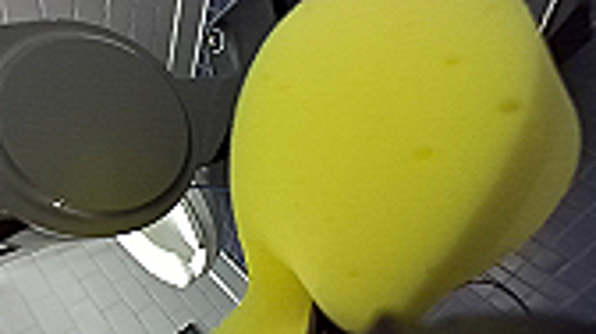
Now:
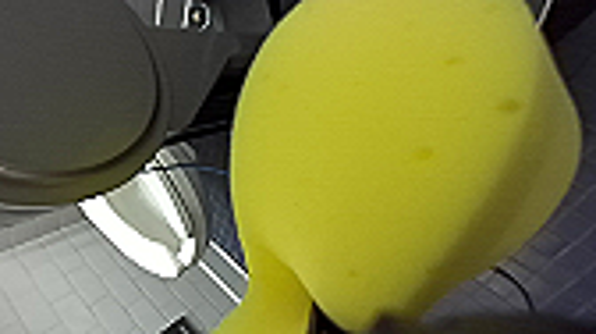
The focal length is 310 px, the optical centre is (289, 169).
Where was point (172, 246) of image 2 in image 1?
[184, 256]
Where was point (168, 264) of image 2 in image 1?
[179, 272]
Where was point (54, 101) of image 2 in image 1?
[110, 153]
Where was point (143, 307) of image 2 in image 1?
[154, 313]
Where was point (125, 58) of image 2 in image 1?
[163, 113]
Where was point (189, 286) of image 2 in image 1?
[200, 294]
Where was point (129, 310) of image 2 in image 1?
[140, 316]
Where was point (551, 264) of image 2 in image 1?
[551, 281]
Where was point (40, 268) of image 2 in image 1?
[57, 273]
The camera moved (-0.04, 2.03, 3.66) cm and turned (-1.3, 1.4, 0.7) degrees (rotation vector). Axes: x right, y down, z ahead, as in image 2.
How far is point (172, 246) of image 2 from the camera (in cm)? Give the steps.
Same point in image 1: (184, 256)
Lens distortion: small
Corrected for the turn = (184, 256) rotated by (1.3, -1.4, -0.7) degrees = (177, 250)
Disparity in x = 177 - 172 = 5 px, too small to triangulate
Depth ≈ 79.3 cm
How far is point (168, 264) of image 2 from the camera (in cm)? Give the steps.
Same point in image 1: (179, 272)
Lens distortion: small
Corrected for the turn = (179, 272) rotated by (1.3, -1.4, -0.7) degrees = (172, 267)
Disparity in x = 172 - 168 = 4 px, too small to triangulate
Depth ≈ 78.8 cm
